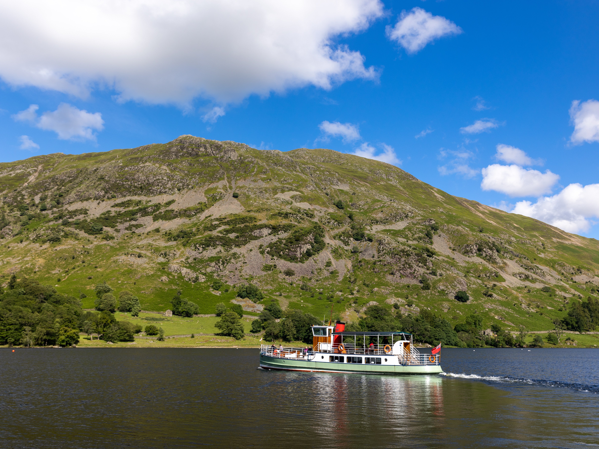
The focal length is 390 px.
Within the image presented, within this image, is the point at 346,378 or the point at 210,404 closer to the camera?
the point at 210,404

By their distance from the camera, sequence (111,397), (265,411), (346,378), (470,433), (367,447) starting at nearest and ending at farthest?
(367,447) < (470,433) < (265,411) < (111,397) < (346,378)

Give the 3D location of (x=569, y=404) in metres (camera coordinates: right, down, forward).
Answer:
(35.53, 23.91, 51.98)

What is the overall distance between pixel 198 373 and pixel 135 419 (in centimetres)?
4114

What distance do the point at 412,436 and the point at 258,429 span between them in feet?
44.7

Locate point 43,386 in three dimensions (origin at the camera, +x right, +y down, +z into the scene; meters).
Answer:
(-39.22, 24.96, 58.93)

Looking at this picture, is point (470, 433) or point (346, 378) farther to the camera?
point (346, 378)

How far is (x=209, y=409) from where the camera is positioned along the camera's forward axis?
145ft

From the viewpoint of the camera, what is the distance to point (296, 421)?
38821 millimetres

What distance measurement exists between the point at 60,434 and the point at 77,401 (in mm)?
17364

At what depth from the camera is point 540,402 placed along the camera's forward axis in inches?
2109

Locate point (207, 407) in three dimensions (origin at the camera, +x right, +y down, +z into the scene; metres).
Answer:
(-10.82, 21.57, 45.40)

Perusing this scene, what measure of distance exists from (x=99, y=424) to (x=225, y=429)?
1260cm

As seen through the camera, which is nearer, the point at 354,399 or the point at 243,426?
the point at 243,426

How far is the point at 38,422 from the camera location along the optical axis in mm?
37153

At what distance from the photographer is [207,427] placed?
35.9 metres

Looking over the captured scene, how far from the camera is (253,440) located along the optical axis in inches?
1233

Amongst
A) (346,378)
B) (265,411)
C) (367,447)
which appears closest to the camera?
(367,447)

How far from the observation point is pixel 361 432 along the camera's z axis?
114 feet

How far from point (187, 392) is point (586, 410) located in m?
52.0

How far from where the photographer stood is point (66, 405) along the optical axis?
45478 mm

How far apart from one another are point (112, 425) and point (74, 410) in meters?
9.62

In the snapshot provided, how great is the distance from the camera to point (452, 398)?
5530 cm
